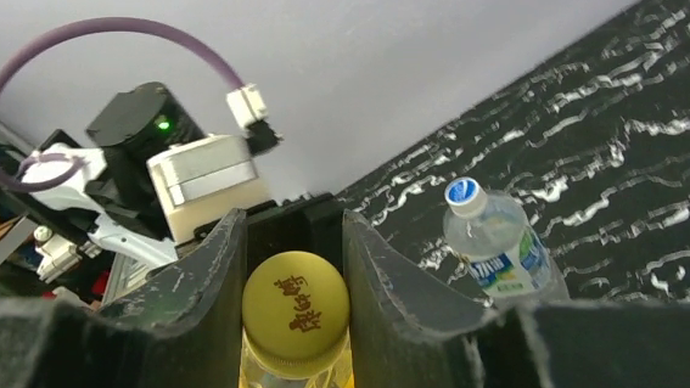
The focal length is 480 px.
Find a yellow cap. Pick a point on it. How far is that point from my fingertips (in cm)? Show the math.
Where the fingertips would meet: pixel (299, 223), depth ≈ 14.9 cm
Yellow cap: pixel (296, 296), depth ≈ 12.1 cm
Forward = object depth − fingertip depth = 12.1 − 14.9 = -2.8 cm
Right of the fingertips ≈ -0.1 cm
Down from the fingertips ≈ 1.5 cm
Total distance = √(forward² + right² + down²) = √((-2.8)² + (-0.1)² + 1.5²) = 3.2 cm
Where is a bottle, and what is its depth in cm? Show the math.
Location: (488, 231)
Edge pixels: (467, 265), (530, 227)
Apparent span = √((530 − 467)² + (265 − 227)²) = 74 px
True span ≈ 6.3 cm
Depth = focal length × true span / apparent span = 480 × 6.3 / 74 = 40.9 cm
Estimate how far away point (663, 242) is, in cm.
46.7
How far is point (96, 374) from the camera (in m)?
0.05
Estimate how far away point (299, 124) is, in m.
0.82
